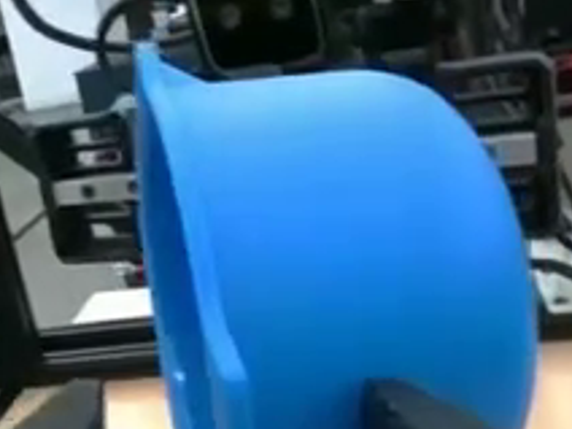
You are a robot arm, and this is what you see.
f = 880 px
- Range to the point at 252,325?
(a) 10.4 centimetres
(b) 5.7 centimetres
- a
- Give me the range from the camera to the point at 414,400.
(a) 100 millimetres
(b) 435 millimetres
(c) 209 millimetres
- a
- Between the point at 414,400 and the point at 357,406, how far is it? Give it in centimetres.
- 1.0 centimetres
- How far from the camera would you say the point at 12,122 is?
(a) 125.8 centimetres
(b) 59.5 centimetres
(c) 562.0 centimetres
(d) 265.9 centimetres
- b
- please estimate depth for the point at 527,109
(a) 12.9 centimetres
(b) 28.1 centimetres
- b
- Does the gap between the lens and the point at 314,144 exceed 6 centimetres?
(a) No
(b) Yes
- b
